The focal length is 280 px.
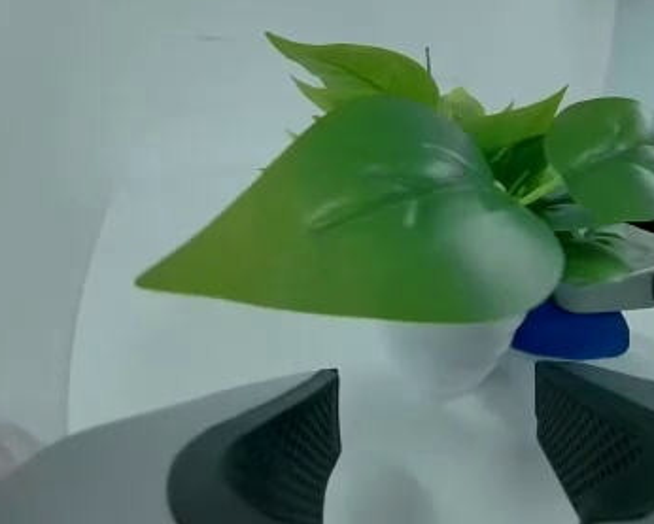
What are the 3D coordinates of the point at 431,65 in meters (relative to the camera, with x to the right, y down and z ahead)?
(0.326, -0.708, 0.836)

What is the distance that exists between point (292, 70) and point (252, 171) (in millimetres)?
270

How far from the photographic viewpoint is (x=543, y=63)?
3.734 ft

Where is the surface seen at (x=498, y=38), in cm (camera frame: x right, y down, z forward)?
(69.0, -103.1, 90.6)

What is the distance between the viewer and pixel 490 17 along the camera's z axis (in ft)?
2.728

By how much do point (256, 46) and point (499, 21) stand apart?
3.619ft

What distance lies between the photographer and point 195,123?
0.624 m

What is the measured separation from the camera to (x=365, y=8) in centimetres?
64.8

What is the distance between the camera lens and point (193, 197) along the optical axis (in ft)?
2.260

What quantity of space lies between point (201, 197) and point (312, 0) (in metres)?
0.555

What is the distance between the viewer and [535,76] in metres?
1.153

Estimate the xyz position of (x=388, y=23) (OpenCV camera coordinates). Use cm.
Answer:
(13.0, -72.1, 69.7)

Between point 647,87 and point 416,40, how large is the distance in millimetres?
2039

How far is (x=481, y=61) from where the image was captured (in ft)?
3.027

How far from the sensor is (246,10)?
1.788 feet

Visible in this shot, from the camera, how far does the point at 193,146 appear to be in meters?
0.643

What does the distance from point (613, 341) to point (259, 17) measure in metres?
0.842

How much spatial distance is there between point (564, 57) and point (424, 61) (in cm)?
152.7
